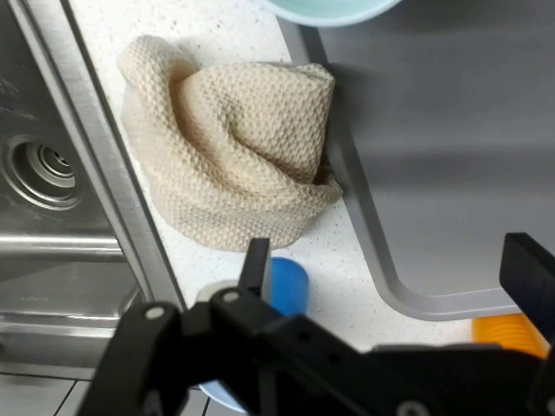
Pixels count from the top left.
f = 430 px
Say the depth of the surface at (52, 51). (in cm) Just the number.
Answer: 33
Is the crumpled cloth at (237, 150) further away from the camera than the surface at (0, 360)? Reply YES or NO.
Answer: NO.
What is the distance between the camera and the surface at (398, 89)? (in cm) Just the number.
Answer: 30
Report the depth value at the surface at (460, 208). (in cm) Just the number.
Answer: 35
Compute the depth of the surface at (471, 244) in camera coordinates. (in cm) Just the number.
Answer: 37
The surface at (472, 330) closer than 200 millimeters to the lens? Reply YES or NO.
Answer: NO.
